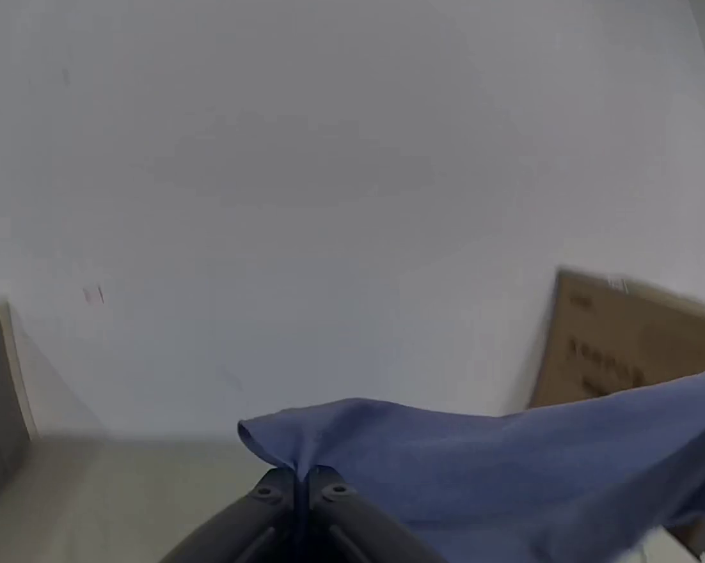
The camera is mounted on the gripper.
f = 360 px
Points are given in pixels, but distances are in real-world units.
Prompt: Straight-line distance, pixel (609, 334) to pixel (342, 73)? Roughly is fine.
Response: Approximately 0.92 m.

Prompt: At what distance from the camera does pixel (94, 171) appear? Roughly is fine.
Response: Approximately 0.65 m.

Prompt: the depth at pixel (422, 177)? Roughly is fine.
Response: Approximately 0.84 m.

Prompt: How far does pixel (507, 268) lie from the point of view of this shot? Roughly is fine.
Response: Approximately 0.95 m.

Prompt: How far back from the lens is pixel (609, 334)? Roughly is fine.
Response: Approximately 0.81 m.

